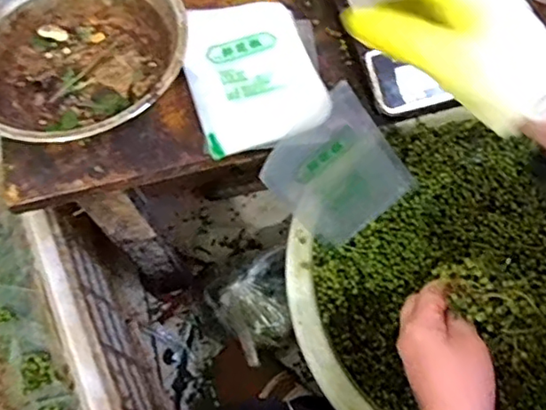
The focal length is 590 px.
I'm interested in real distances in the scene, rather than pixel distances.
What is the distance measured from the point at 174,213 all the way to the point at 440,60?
0.70 m

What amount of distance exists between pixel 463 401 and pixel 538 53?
225 mm

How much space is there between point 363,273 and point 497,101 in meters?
0.31

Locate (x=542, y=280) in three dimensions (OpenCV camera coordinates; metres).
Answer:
(0.280, 0.077, 0.586)

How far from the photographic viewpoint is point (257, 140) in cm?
50.9

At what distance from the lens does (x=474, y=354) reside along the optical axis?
39.9 cm

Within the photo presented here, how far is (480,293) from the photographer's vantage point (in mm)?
417

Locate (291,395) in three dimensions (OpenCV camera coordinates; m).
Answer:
(0.027, 0.221, 0.713)

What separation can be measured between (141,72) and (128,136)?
65 millimetres

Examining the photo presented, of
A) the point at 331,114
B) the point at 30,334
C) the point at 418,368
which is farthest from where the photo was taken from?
the point at 30,334

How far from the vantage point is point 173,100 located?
0.54 meters

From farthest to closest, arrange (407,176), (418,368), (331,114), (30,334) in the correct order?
(30,334) → (407,176) → (331,114) → (418,368)

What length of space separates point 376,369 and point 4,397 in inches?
16.10

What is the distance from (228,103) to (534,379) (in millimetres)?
397

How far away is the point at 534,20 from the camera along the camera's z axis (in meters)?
0.30

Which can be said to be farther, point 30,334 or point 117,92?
point 30,334

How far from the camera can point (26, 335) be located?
0.65 meters

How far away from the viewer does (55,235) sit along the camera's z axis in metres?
0.65

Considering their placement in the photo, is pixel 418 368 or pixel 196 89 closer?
pixel 418 368

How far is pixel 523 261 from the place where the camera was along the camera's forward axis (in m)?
0.59

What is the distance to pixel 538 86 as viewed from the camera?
0.926ft

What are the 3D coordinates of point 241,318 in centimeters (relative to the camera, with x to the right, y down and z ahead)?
(-3.7, 14.7, 79.9)

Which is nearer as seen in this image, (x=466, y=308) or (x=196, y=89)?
(x=466, y=308)
